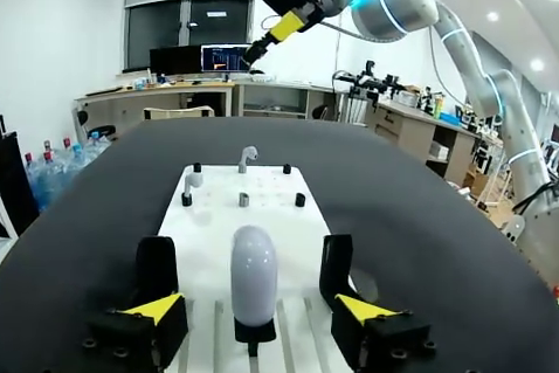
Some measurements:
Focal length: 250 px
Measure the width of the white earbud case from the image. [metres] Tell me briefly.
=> Best guess: 0.022 m.
